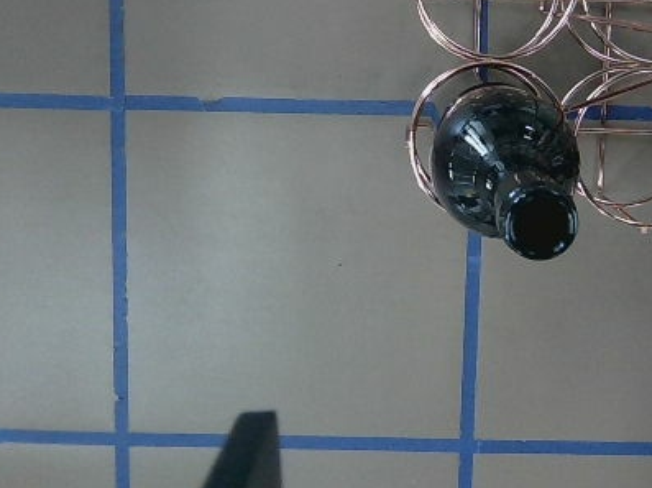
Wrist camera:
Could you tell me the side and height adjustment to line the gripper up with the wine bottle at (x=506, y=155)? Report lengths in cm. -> The move is 2.4 cm to the right and 3.6 cm up.
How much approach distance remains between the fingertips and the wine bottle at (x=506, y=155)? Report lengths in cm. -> About 18.1 cm along the axis.
